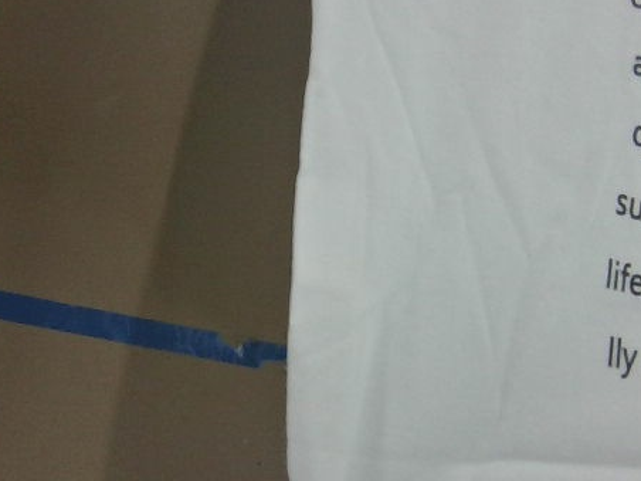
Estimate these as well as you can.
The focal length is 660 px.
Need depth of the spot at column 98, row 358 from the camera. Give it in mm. 227 millimeters.
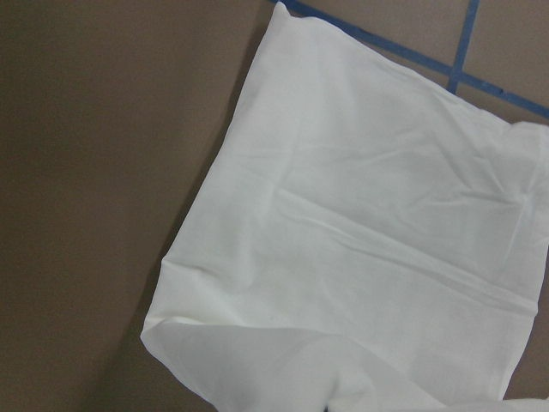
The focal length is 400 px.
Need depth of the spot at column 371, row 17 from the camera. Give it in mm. 361 millimeters.
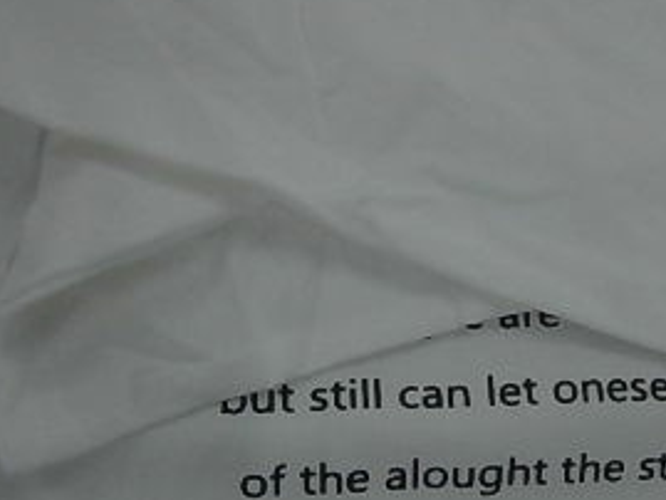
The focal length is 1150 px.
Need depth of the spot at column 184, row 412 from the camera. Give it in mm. 303 millimeters.
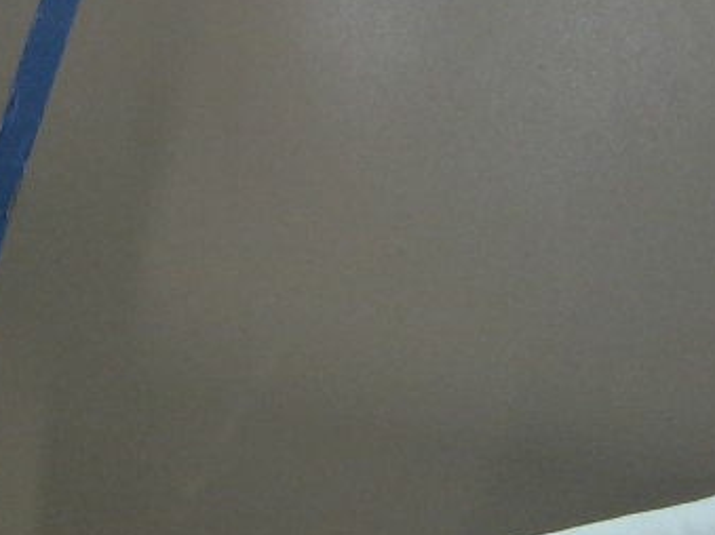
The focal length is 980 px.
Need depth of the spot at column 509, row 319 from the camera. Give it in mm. 270 millimeters.
